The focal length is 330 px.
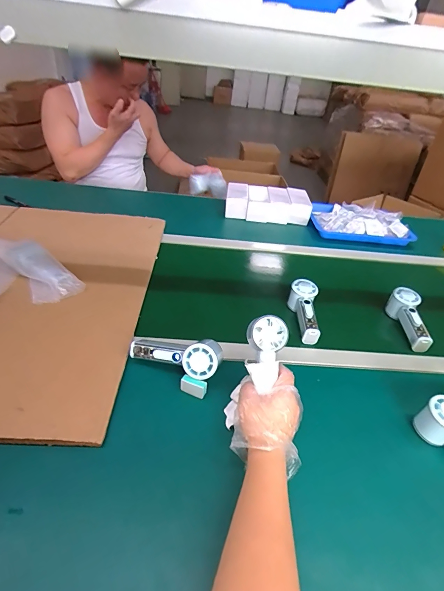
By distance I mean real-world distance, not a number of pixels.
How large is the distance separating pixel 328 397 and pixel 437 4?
55.3 cm

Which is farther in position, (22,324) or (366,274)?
(366,274)

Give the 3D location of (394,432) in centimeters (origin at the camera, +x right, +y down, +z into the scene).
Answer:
(28.1, 22.3, 54.2)

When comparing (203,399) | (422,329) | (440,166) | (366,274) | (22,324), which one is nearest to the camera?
(203,399)

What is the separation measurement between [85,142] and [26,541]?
3.909 feet

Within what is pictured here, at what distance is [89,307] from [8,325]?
0.138 m

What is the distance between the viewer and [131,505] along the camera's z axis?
419 millimetres

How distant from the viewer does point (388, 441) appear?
53.2 cm

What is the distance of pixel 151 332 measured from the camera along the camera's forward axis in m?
0.663

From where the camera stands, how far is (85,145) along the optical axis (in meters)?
1.154

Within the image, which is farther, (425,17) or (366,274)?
(366,274)

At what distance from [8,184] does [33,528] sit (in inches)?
39.43

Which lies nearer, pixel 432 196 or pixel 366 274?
pixel 366 274

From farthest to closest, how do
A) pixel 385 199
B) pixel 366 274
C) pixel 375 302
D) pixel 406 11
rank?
pixel 385 199 → pixel 366 274 → pixel 375 302 → pixel 406 11

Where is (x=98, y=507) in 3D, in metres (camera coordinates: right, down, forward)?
(-0.153, 0.262, 0.411)

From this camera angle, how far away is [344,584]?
1.221ft

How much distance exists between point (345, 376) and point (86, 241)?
686mm

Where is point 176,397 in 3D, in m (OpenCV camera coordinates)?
(-0.073, 0.164, 0.534)

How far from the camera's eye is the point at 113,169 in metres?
1.290

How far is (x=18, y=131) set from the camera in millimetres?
1630

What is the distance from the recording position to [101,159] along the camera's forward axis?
1210mm

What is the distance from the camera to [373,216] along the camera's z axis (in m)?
1.121

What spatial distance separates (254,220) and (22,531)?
957 mm
